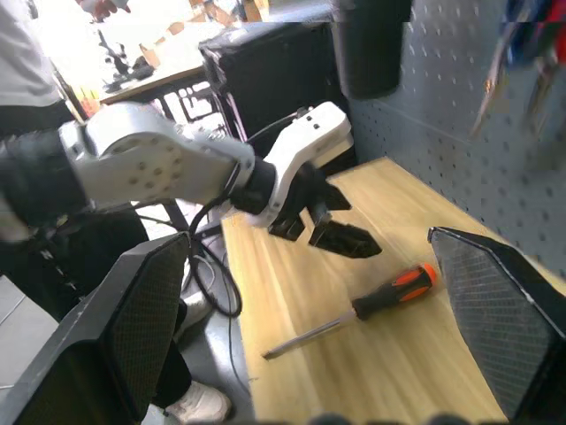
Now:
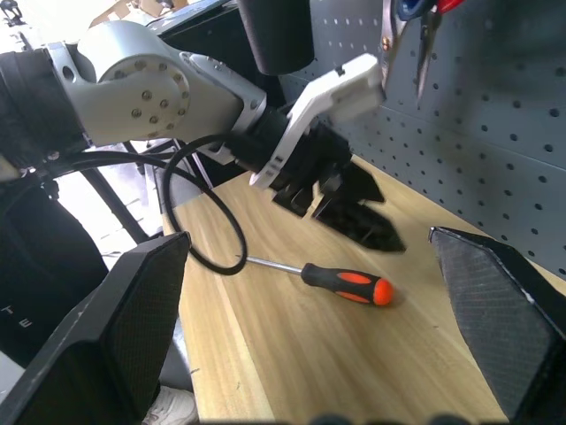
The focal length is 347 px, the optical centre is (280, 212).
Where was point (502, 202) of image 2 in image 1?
out of view
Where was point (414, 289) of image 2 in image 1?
hidden
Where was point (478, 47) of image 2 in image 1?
out of view
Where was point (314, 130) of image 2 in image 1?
moved
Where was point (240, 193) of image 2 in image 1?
hidden
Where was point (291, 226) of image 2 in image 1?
hidden
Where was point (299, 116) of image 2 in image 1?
moved
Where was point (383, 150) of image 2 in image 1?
[456, 183]
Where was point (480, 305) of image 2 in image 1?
on the gripper
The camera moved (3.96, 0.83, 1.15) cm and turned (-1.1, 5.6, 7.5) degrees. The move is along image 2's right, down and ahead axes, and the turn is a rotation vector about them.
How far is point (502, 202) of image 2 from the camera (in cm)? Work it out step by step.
In image 1: out of view, so can't triangulate
Depth ≈ 29.0 cm
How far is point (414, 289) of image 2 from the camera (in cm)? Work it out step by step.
In image 1: hidden, so can't triangulate
Depth ≈ 29.5 cm
